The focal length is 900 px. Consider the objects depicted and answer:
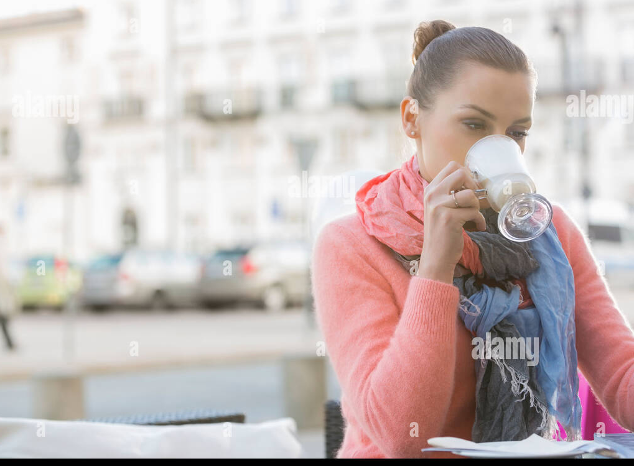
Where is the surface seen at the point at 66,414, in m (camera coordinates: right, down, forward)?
(-1.58, 1.14, 5.73)

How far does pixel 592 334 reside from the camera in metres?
1.97

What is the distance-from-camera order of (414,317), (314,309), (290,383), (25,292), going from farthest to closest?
(25,292), (290,383), (314,309), (414,317)

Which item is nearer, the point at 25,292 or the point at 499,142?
the point at 499,142

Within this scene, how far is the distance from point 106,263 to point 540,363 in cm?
1901

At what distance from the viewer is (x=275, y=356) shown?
11024 millimetres

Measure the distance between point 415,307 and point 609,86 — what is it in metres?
29.0

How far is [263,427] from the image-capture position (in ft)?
7.34

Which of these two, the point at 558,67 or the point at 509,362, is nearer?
the point at 509,362

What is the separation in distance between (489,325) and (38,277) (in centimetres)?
1969

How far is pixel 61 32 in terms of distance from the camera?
35.7 m

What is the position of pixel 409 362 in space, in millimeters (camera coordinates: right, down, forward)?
(160, 225, 1568)

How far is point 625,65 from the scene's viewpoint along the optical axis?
2856cm

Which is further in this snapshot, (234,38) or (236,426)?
(234,38)

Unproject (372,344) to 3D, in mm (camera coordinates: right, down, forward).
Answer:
(102, 206, 1666)

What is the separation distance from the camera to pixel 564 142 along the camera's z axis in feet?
93.7

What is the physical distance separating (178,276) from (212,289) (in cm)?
106

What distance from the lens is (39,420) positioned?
1994mm

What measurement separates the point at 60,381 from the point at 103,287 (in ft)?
46.5

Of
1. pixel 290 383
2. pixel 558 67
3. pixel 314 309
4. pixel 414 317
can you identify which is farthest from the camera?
pixel 558 67

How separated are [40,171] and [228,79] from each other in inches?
990

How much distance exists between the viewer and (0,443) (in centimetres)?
195

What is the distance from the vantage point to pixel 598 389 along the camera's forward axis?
1.97m
